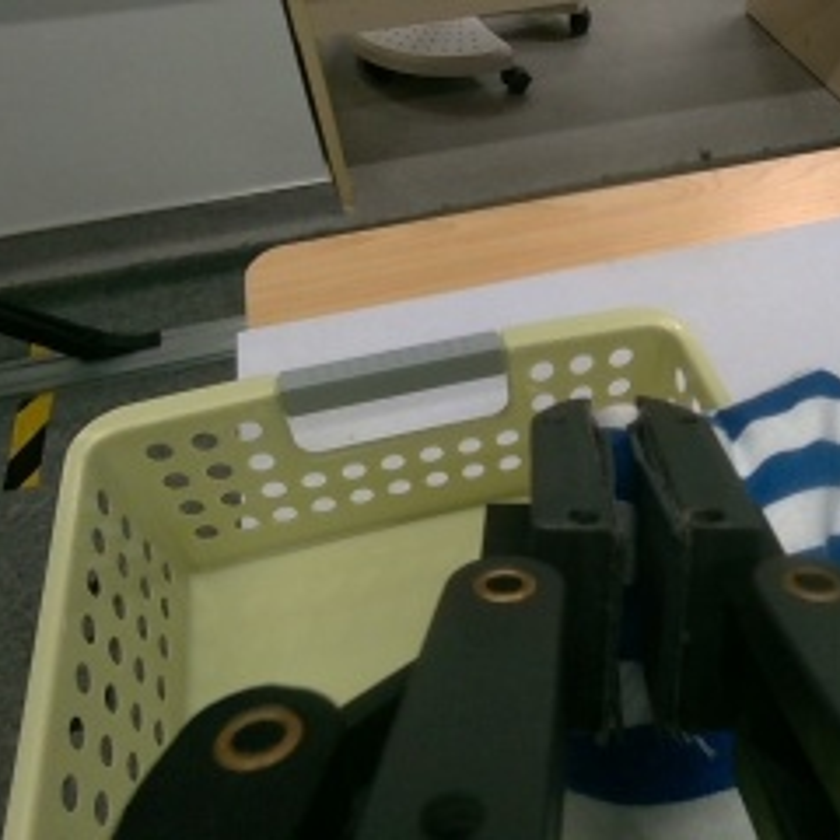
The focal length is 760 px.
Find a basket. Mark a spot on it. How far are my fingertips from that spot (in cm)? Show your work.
Where the fingertips would meet: at (601, 470), depth ~ 11.4 cm
Basket: at (260, 551), depth ~ 30.6 cm
Forward = object depth - fingertip depth = 30.6 - 11.4 = 19.2 cm
Right of the fingertips ~ -12.1 cm
Down from the fingertips ~ 4.5 cm
Straight-line distance = sqrt(forward**2 + right**2 + down**2) = sqrt(19.2**2 + (-12.1)**2 + 4.5**2) = 23.1 cm
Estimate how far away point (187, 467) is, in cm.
26.5
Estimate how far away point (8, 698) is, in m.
0.898
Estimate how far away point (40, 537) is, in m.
1.036
